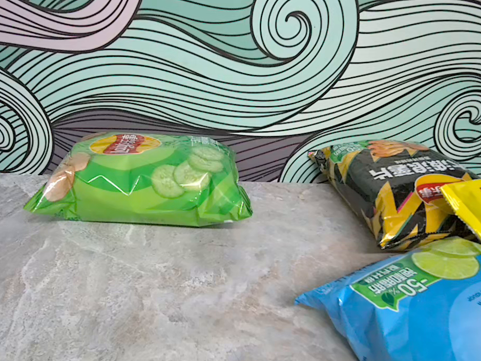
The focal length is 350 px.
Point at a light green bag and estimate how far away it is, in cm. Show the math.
Position in the image: (127, 177)
Opposite edges: (54, 174), (237, 183)
Span in the image = √((237 − 54)² + (183 − 174)²) = 183 px
Actual span ≈ 17.6 cm
Depth = focal length × actual span ÷ span in the image = 350 × 17.6 ÷ 183 = 33.7 cm
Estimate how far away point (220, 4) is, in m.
0.430
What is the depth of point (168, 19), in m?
0.429
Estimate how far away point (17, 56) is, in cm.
42.7
